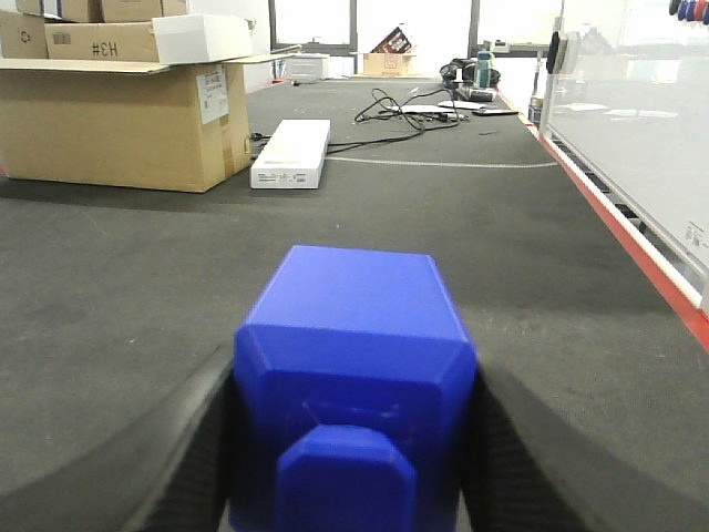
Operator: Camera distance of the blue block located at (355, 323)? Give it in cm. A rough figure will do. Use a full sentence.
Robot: Along the camera's viewing axis, the blue block located at (355, 323) is 10 cm out.
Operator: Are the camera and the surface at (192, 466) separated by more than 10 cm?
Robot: no
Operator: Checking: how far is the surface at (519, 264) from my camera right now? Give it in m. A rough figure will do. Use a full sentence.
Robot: The estimated depth of the surface at (519, 264) from the camera is 0.80 m.
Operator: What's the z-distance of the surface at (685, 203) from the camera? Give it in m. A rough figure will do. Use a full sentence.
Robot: From the lens, the surface at (685, 203) is about 0.77 m away.
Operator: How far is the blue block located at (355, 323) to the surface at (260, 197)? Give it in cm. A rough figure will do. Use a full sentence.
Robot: Measured point to point, the blue block located at (355, 323) and the surface at (260, 197) are 101 cm apart.
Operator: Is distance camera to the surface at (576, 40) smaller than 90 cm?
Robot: no
